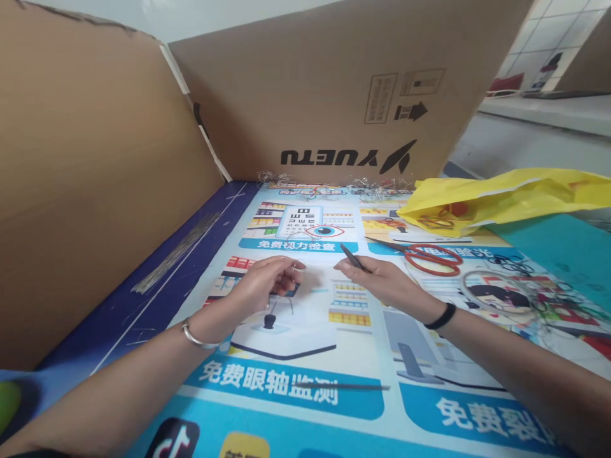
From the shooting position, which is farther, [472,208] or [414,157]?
[414,157]

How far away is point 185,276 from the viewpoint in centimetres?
36.6

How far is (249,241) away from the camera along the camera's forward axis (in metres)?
0.440

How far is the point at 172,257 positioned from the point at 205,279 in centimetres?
12.0

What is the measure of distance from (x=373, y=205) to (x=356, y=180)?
103 millimetres

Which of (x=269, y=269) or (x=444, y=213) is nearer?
(x=269, y=269)

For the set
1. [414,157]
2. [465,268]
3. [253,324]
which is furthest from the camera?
[414,157]

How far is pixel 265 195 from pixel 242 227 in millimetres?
190

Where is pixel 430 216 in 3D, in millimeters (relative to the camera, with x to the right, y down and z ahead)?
(278, -38, 481)

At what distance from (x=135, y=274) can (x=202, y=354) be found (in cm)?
27.0

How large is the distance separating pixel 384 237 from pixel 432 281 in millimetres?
132

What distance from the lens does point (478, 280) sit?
345 mm

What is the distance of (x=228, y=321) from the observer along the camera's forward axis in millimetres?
239

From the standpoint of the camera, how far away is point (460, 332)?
22.8 cm

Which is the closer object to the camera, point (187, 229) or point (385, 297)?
point (385, 297)

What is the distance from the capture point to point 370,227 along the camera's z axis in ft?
1.529

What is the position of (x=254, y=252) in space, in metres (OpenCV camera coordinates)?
(-0.106, 0.066, 0.408)

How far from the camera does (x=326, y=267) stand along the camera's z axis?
0.375 metres

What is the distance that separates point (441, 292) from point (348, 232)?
20.5 cm

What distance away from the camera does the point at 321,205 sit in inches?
21.83

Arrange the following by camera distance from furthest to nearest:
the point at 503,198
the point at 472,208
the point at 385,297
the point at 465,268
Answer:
1. the point at 472,208
2. the point at 503,198
3. the point at 465,268
4. the point at 385,297

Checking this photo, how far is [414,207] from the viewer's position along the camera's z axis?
0.436m

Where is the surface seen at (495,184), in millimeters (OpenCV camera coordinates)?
(341, -107, 397)
